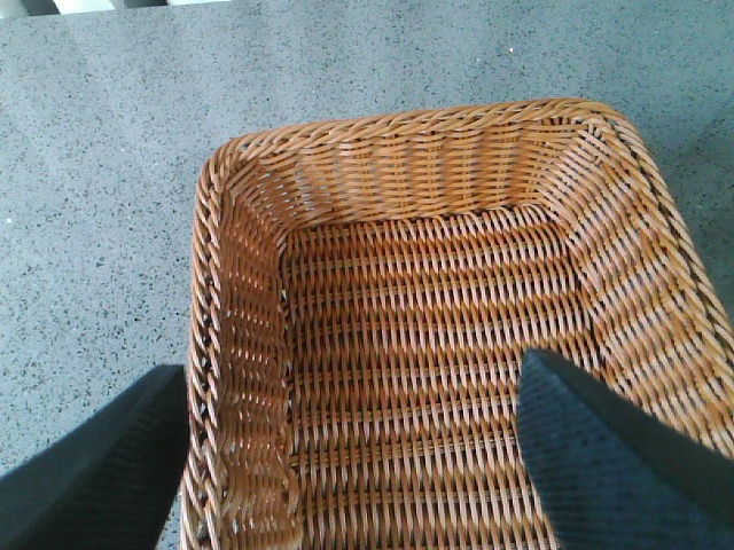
Please tell me the depth of the spot at x=18, y=273 as seen from the camera. Report lengths in m.
0.361
Check whether the distance from the camera to the spot at x=626, y=417 is below 0.035 m. Reply YES or NO.
NO.
What's the spatial distance between the spot at x=626, y=417 and the spot at x=690, y=408 (m)?
0.222
hey which is further back, the spot at x=475, y=110 or the spot at x=690, y=408
spot at x=475, y=110
Estimate the camera's range to the spot at x=499, y=186. Report lengths in m.
0.354
